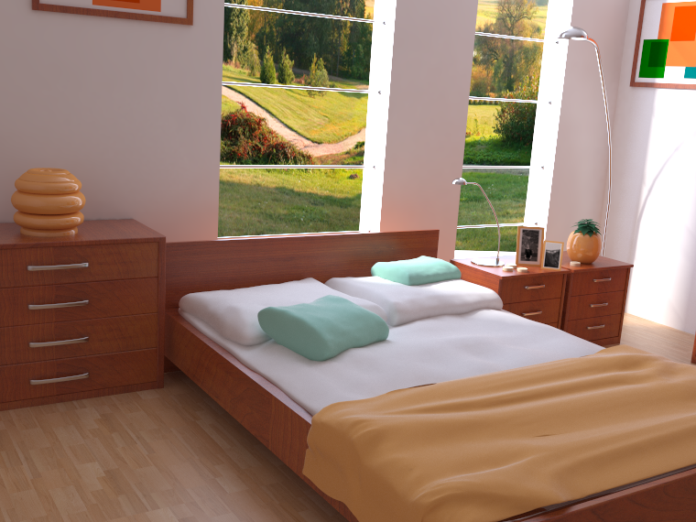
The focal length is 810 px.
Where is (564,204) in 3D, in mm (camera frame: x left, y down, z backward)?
(-1288, -335, -4844)

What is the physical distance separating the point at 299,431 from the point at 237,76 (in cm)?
392

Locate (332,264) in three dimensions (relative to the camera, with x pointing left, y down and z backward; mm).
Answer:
(70, 15, -3757)

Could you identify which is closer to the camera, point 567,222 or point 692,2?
point 692,2

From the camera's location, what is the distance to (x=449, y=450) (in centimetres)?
212

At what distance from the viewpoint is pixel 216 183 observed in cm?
364

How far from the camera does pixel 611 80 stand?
483cm

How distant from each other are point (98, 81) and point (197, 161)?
0.54 m

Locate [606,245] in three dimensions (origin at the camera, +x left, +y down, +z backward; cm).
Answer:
(-159, -9, -502)

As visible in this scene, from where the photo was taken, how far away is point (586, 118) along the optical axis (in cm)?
479

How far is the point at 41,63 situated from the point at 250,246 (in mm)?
1103

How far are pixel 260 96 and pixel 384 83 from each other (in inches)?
80.4

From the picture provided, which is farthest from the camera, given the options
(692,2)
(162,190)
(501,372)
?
(692,2)

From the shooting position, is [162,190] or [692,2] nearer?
[162,190]

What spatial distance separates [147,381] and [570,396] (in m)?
1.64

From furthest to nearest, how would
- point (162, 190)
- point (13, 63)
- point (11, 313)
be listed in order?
1. point (162, 190)
2. point (13, 63)
3. point (11, 313)

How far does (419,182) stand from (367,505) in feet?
7.96

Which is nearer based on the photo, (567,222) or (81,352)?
(81,352)

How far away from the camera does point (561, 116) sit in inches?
184

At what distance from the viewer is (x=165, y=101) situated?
135 inches

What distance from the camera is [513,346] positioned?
310 cm

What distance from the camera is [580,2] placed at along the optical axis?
4568 mm

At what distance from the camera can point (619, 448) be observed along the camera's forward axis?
2172 millimetres
